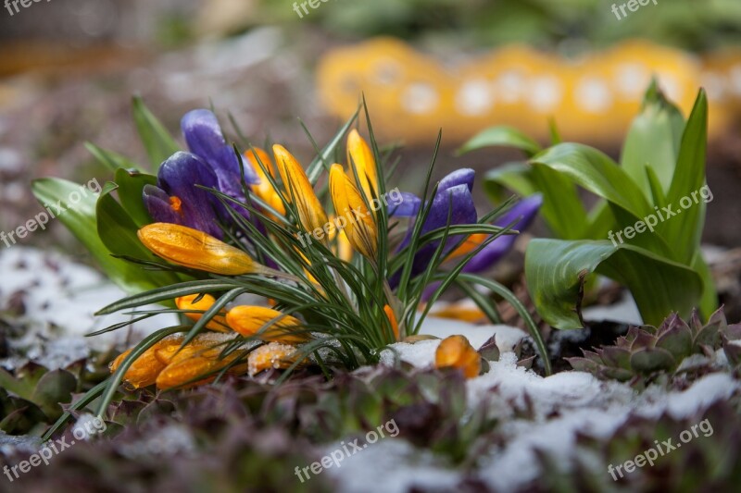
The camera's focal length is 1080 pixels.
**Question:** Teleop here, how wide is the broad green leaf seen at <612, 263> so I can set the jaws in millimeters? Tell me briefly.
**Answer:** Probably around 31 mm.

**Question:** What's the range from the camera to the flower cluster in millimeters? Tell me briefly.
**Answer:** Estimated at 367 mm.

